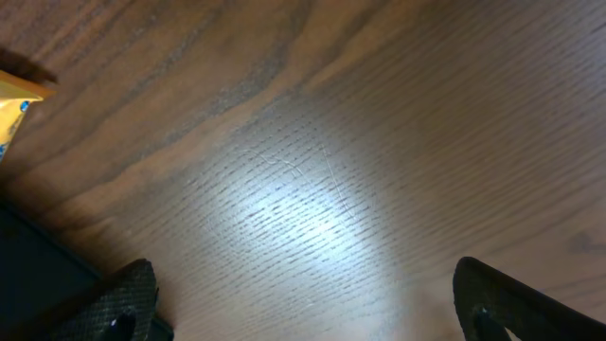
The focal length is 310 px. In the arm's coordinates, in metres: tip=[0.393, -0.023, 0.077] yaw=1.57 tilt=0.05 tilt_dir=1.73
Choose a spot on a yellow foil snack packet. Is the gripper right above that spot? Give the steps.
Yellow foil snack packet: pixel (22, 93)
Going straight down, the gripper lands at: (293, 166)
Error right in the picture ≈ -0.125 m
Error up in the picture ≈ 0.045 m
Picture right, in the arm's axes = (cos(yaw), sin(yaw)) = (cos(1.57), sin(1.57)) = (0.001, 1.000)
Picture up, in the arm's axes = (-sin(yaw), cos(yaw)) = (-1.000, 0.001)
Move = error right * picture right + error up * picture up = -0.125 * (0.001, 1.000) + 0.045 * (-1.000, 0.001) = (-0.045, -0.125) m
Goal = tip + move = (0.393, -0.023) + (-0.045, -0.125) = (0.348, -0.148) m
Distance to move = sqrt((-0.045)^2 + (-0.125)^2) = 0.133 m
Lined up (within 0.02 m)? 0.133 >= 0.02, so no
